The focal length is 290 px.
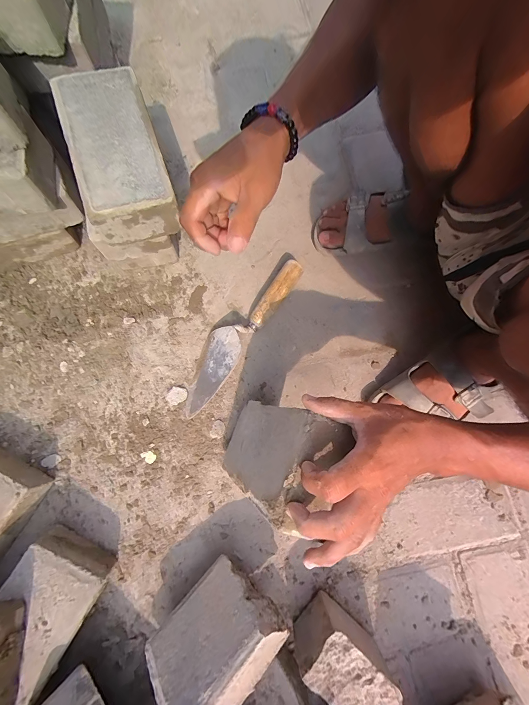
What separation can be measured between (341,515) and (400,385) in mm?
286

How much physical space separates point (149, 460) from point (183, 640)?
22.0cm

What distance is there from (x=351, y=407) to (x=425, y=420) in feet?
0.206

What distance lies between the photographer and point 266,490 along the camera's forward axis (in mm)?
276

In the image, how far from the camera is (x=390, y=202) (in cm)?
45.4

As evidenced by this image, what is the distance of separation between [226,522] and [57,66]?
67.4 centimetres

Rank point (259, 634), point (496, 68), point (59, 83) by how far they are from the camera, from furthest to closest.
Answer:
point (59, 83), point (259, 634), point (496, 68)

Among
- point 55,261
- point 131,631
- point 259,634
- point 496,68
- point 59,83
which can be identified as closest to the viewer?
point 496,68

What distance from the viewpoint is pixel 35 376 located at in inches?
17.90

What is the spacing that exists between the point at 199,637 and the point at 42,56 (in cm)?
71.8

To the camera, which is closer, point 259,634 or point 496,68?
point 496,68

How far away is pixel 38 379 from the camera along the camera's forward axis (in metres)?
0.454

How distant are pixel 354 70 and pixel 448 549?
623 millimetres

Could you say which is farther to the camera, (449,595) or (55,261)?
(55,261)

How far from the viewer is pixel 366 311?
0.507 metres

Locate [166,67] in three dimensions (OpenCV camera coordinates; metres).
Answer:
(-0.199, -0.581, 0.580)

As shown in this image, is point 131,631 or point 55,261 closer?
point 131,631

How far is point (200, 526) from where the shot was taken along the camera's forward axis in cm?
43.1

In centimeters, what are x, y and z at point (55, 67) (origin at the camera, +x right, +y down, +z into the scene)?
(-27.6, -37.7, 37.7)

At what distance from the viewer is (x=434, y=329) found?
0.476 m

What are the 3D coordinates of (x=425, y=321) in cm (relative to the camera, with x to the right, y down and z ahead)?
(27.3, -5.3, 48.3)

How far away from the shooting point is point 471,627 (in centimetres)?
40.6

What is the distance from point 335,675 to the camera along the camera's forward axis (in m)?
0.324
